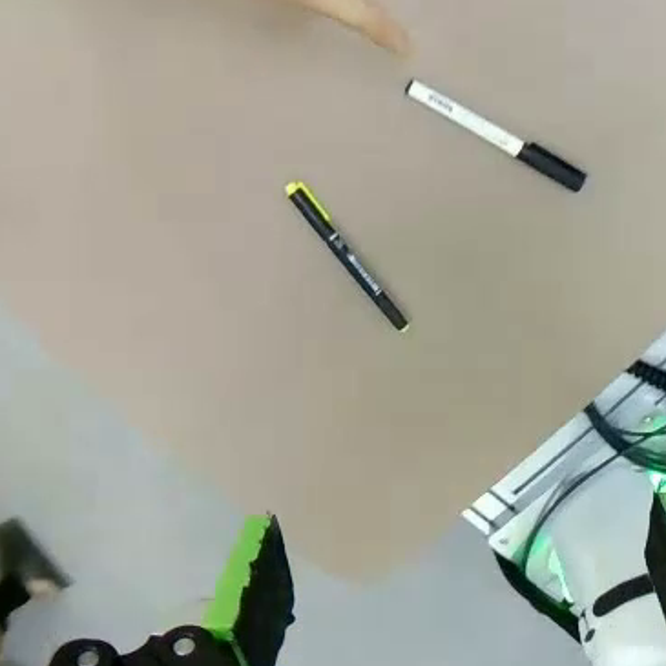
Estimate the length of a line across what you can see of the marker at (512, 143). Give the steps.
True span ≈ 13.5 cm
Opposite edges: (410, 85), (583, 183)
Span in the image = √((583 - 410)² + (183 - 85)²) = 199 px
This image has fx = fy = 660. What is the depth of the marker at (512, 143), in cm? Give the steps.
Distance from the camera = focal length × true span / span in the image = 660 × 13.5 / 199 = 44.8 cm
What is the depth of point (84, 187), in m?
0.465
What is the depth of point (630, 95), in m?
0.425
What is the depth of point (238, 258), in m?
0.477
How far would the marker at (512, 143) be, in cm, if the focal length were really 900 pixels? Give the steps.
Distance from the camera = focal length × true span / span in the image = 900 × 13.5 / 199 = 61.1 cm
